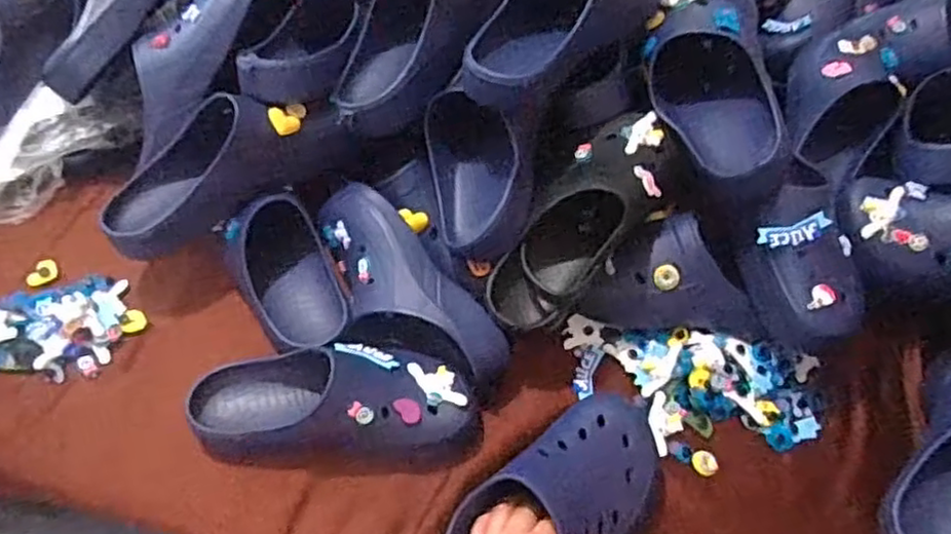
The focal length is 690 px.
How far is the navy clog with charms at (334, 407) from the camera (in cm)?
63.4
